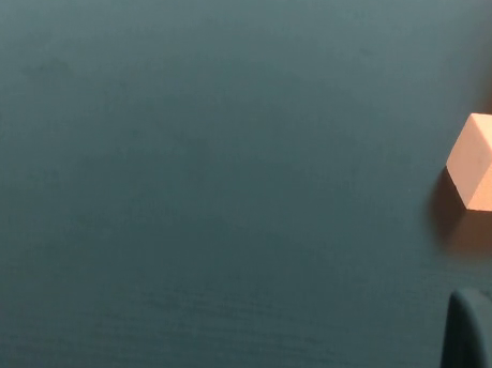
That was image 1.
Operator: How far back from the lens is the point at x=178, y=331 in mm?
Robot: 254 mm
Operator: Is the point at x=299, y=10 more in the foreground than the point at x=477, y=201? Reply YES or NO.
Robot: NO
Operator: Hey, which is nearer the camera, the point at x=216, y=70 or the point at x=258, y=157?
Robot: The point at x=258, y=157
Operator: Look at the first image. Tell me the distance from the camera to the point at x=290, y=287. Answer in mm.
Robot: 280 mm
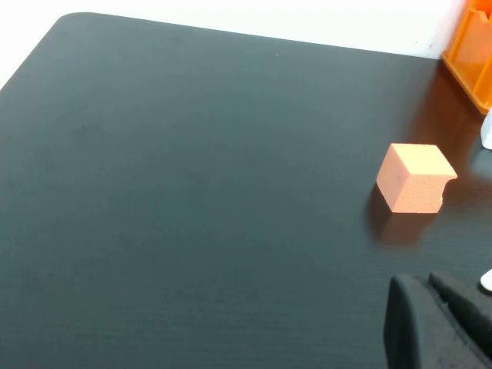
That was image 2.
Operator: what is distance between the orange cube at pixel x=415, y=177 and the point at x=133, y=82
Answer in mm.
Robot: 271 mm
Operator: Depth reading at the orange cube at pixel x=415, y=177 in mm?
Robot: 322 mm
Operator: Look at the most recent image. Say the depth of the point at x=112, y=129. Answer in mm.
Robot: 378 mm
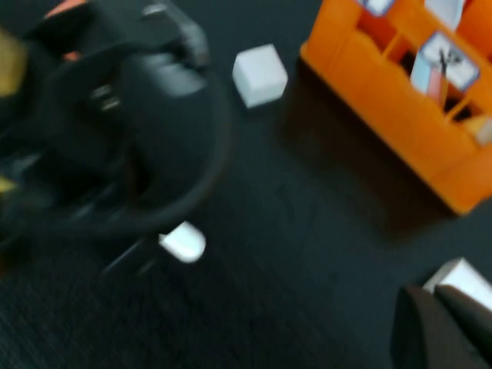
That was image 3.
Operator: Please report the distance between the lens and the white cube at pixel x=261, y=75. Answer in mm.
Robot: 383 mm
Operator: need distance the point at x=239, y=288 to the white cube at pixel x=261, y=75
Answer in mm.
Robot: 172 mm
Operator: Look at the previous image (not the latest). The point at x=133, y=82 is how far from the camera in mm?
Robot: 443 mm
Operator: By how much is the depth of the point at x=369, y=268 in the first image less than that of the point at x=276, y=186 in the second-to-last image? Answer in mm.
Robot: 52 mm
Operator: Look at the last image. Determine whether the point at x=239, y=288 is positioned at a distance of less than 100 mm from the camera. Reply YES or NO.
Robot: NO
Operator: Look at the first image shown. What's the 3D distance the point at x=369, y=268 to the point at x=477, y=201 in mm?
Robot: 82 mm
